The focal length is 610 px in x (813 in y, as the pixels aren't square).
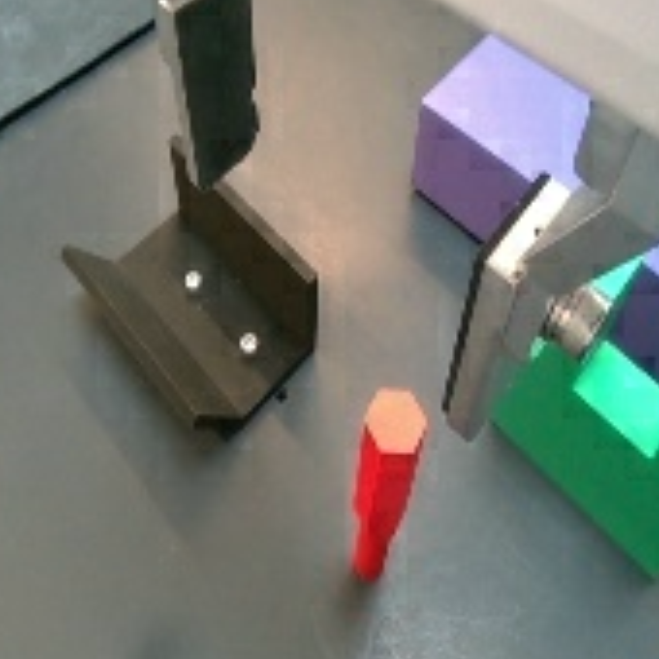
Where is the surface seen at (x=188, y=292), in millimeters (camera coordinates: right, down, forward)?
(-85, -16, 362)

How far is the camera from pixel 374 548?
0.873 ft

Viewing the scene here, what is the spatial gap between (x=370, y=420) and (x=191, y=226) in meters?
0.213

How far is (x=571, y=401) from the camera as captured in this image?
28.5cm

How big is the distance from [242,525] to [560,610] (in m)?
0.158

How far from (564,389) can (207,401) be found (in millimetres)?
174

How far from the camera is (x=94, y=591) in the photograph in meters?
0.282

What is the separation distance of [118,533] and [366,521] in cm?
13.1

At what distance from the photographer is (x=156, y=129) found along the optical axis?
44.3 cm

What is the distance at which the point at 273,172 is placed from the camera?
1.390 ft

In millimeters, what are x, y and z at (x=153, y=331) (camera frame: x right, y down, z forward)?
(-96, 1, 327)

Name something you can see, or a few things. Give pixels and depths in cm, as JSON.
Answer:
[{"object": "upright red peg", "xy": [381, 482], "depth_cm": 22.4}, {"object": "dark fixture", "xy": [199, 312], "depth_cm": 35.6}]

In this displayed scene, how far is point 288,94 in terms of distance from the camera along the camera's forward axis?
1.520 ft

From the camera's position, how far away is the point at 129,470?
1.029 feet

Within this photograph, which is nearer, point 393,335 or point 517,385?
point 517,385

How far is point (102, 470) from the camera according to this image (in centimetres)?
31.3

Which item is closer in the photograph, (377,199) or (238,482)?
(238,482)

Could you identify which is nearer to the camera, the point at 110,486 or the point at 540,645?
the point at 540,645
